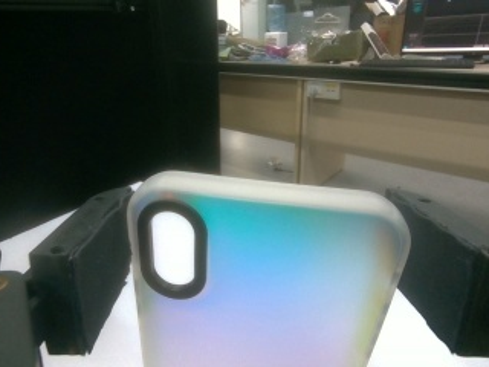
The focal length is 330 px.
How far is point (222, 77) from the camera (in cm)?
195.4
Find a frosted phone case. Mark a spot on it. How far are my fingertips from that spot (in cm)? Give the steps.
Where the fingertips would meet: at (253, 203), depth ≈ 11.2 cm
Frosted phone case: at (303, 246), depth ≈ 7.9 cm
Forward = object depth - fingertip depth = 7.9 - 11.2 = -3.3 cm
Right of the fingertips ≈ 0.9 cm
Down from the fingertips ≈ 0.8 cm
Total distance = sqrt(forward^2 + right^2 + down^2) = sqrt((-3.3)^2 + 0.9^2 + 0.8^2) = 3.5 cm
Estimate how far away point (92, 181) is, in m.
1.294
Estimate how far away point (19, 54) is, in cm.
98.3
